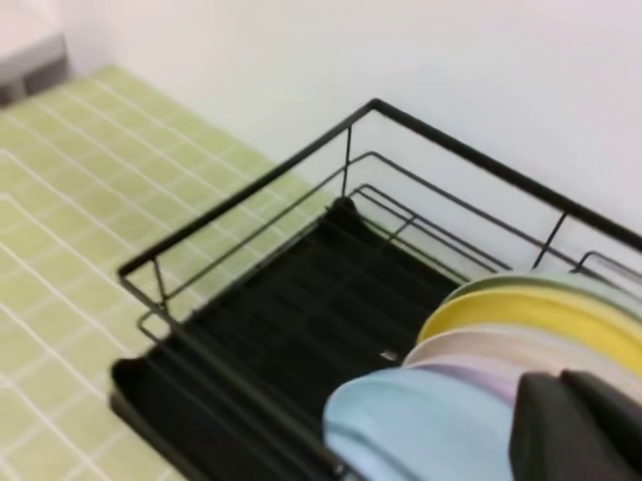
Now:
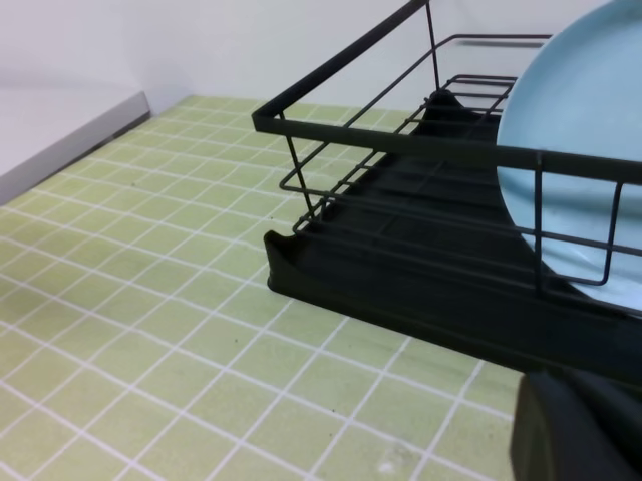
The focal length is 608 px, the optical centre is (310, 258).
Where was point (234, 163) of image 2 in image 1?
[125, 200]
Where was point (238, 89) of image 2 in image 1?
[160, 84]
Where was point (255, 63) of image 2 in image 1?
[182, 71]
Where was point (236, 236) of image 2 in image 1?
[97, 315]
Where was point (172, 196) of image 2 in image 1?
[47, 228]
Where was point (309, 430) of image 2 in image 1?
out of view
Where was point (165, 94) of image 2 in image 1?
[82, 50]
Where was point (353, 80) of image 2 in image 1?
[274, 135]
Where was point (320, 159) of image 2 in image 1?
[212, 230]
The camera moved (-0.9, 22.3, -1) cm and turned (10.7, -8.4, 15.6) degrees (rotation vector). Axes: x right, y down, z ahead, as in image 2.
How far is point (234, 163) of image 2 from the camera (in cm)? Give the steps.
In image 1: (125, 200)
Lens distortion: small
Without the rotation = (125, 200) rotated by (-10.7, 8.4, -15.6) degrees = (224, 351)
Disparity in y = 351 - 163 = 188 px
Pixels from centre = 351 - 258 = 93 px
Depth = (focal length * move down - pixels from centre * move ahead) / disparity = (608 * 22.3 - 93 * (-1)) / 188 = (13558.4 - (-93)) / 188 = 13651.4 / 188 = 72.6 cm
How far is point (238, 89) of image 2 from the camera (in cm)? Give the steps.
In image 1: (160, 84)
Lens distortion: small
Without the rotation = (160, 84) rotated by (-10.7, 8.4, -15.6) degrees = (230, 236)
Disparity in y = 236 - 89 = 147 px
Pixels from centre = 236 - 258 = -22 px
Depth = (focal length * move down - pixels from centre * move ahead) / disparity = (608 * 22.3 - (-22) * (-1)) / 147 = (13558.4 - 22) / 147 = 13536.4 / 147 = 92.1 cm
